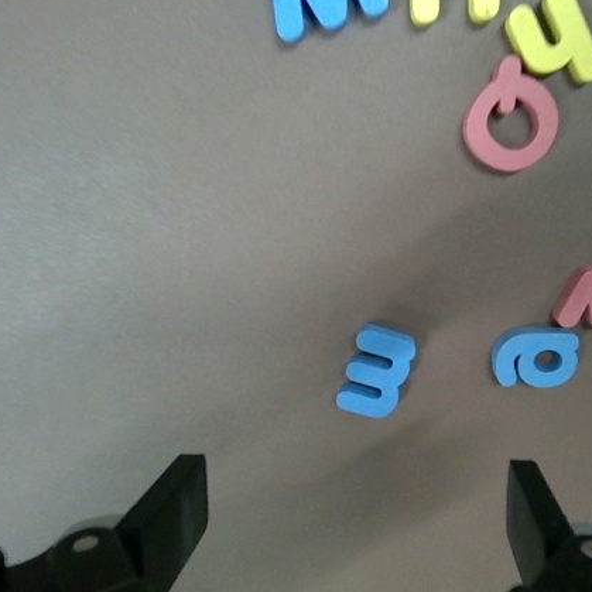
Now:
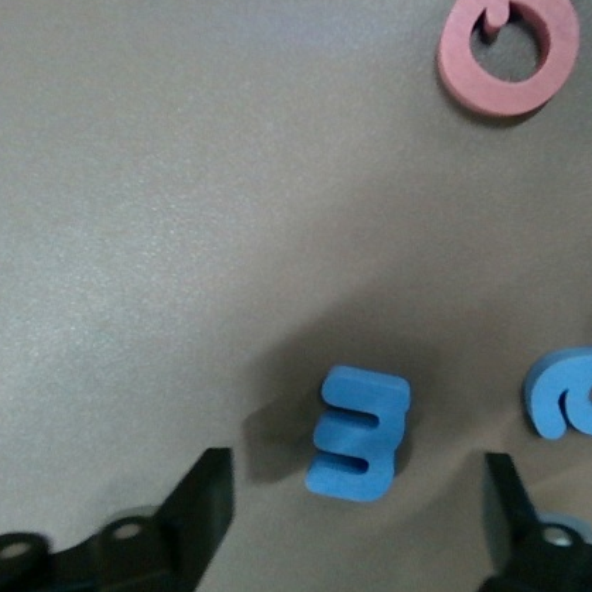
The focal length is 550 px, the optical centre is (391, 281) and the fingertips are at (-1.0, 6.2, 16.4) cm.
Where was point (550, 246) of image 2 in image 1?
[521, 257]
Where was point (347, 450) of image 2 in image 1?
[368, 382]
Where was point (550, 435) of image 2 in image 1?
[505, 384]
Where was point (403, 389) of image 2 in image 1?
[410, 343]
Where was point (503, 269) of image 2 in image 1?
[488, 269]
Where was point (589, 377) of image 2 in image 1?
[536, 348]
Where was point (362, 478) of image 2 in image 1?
[376, 401]
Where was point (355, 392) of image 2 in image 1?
[379, 343]
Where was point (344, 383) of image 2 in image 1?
[372, 336]
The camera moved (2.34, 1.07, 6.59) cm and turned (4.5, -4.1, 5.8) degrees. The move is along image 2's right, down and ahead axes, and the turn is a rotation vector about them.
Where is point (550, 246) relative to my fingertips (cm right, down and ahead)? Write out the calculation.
Match in image 1: (521, 257)
Lens distortion: small
Without the rotation = (521, 257) rotated by (-4.5, 4.1, -5.8) degrees = (562, 285)
Shift in y = 285 − 246 = 39 px
Pixels from centre = 285 − 281 = 4 px
Depth = (focal length × move down − pixels from centre × move ahead) / shift = (550 × 1.07 − 4 × 6.59) / 39 = (588.5 − 26.36) / 39 = 562.14 / 39 = 14.4 cm
Right of the camera = (x − centre x) × depth / focal length = (550 − 391) × 14.4 / 550 = 4.2 cm
Down from the camera = (y − centre y) × depth / focal length = (246 − 281) × 14.4 / 550 = -0.9 cm
Offset = (right, down, depth) − fingertips = (4.2, -0.9, 14.4) − (-1.0, 6.2, 16.4) = (5.2, -7.1, -2.0) cm
Between the fingers? no
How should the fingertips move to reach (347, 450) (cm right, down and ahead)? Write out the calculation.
Match in image 1: (368, 382)
Lens distortion: small
Without the rotation = (368, 382) rotated by (-4.5, 4.1, -5.8) degrees = (420, 427)
Shift in x = 420 − 347 = 73 px
Pixels from centre = 420 − 391 = 29 px
Depth = (focal length × move right − pixels from centre × move ahead) / shift = (550 × 2.34 − 29 × 6.59) / 73 = (1287 − 191.11) / 73 = 1095.89 / 73 = 15.0 cm
Right of the camera = (x − centre x) × depth / focal length = (347 − 391) × 15.0 / 550 = -1.2 cm
Down from the camera = (y − centre y) × depth / focal length = (450 − 281) × 15.0 / 550 = 4.6 cm
Offset = (right, down, depth) − fingertips = (-1.2, 4.6, 15.0) − (-1.0, 6.2, 16.4) = (-0.2, -1.6, -1.4) cm
Between the fingers? maybe
